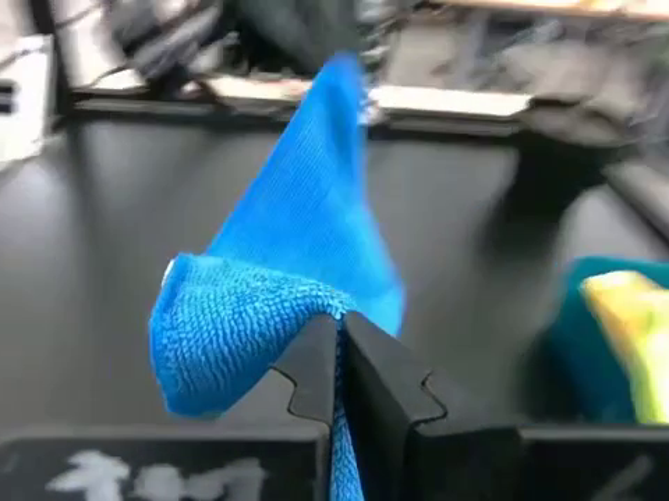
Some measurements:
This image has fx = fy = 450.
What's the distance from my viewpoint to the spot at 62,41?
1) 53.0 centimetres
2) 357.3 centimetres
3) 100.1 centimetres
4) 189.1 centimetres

1

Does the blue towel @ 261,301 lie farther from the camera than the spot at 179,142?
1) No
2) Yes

1

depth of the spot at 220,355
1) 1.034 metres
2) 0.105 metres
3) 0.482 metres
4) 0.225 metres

2

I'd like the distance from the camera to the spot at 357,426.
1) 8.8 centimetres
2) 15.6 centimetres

1

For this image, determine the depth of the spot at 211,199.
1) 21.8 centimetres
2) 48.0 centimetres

2

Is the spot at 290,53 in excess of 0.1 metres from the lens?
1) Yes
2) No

1

